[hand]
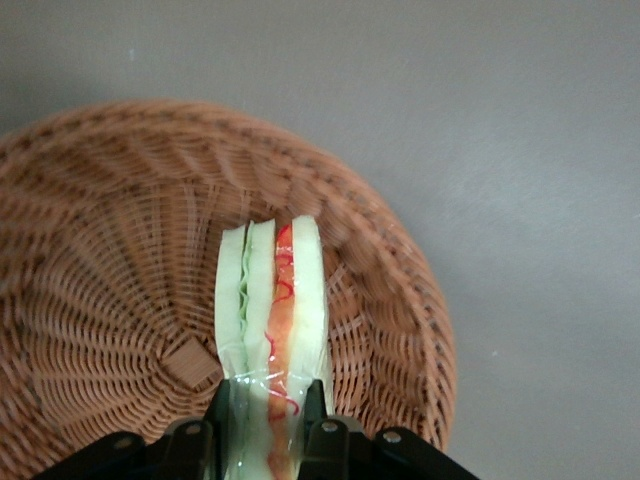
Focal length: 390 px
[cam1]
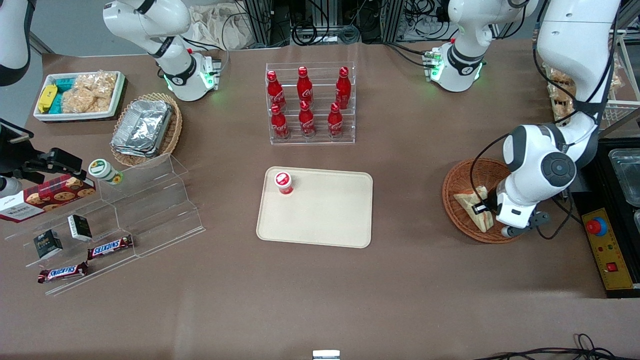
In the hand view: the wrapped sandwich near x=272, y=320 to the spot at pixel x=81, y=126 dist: 12.3 centimeters
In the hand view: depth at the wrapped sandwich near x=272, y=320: 15.4 centimeters
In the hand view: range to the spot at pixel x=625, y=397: 25.9 centimeters
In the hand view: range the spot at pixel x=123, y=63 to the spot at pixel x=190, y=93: 4.1 centimeters
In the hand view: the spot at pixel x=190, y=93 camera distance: 22.2 centimeters
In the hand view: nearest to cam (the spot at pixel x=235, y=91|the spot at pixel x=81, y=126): the spot at pixel x=81, y=126
